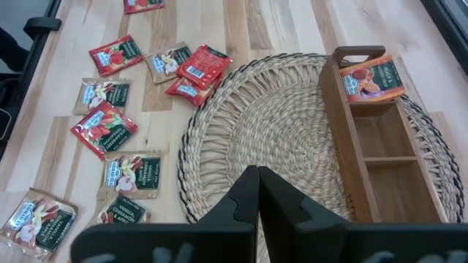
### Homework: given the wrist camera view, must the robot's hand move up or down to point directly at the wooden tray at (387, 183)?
Down

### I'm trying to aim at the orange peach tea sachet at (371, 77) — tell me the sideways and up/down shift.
Right: 17.2 centimeters, up: 1.5 centimeters

